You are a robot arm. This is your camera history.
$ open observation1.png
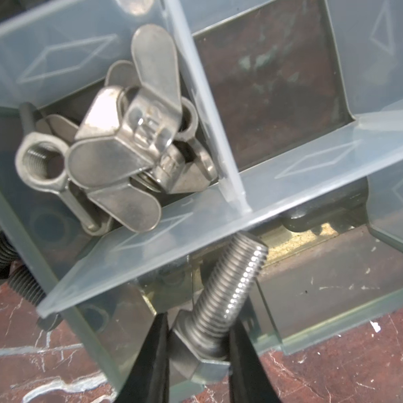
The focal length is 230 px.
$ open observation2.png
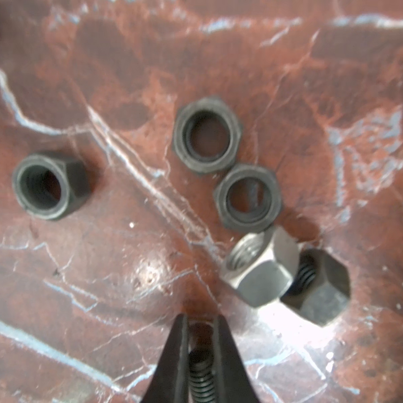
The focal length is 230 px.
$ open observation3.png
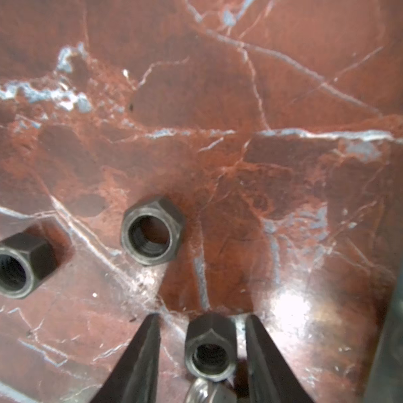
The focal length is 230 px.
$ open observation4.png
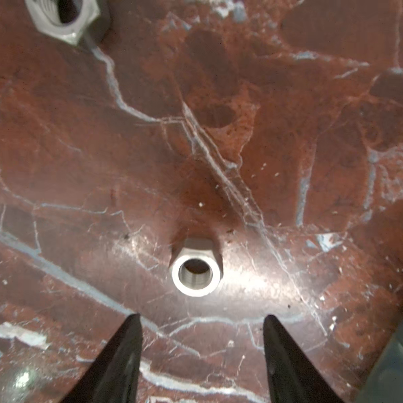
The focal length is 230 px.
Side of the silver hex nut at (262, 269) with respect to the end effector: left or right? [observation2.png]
The silver hex nut at (262, 269) is positioned to the gripper's right.
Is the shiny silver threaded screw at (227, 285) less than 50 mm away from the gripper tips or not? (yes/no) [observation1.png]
yes
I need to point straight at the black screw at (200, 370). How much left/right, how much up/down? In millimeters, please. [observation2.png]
For a straight-on approach to the black screw at (200, 370), shift the end effector 1 mm left and 12 mm down.
